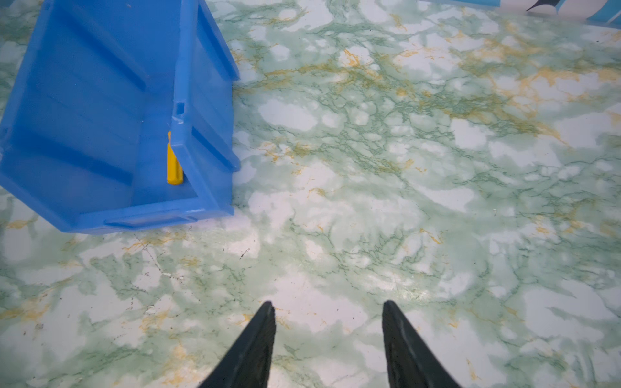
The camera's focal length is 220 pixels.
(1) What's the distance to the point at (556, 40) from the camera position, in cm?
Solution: 33.0 cm
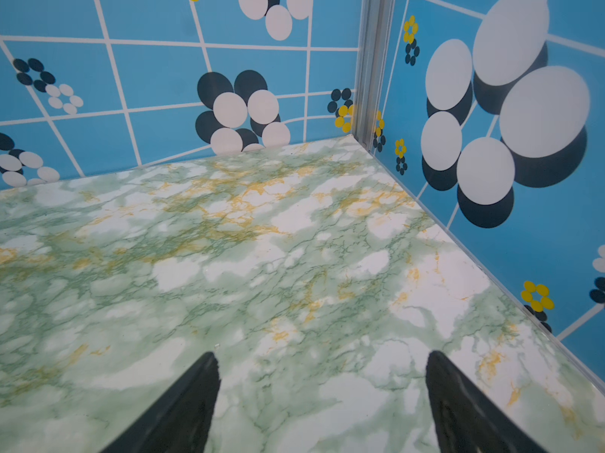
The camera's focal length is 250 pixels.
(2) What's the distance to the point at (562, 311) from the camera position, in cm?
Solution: 24.5 cm
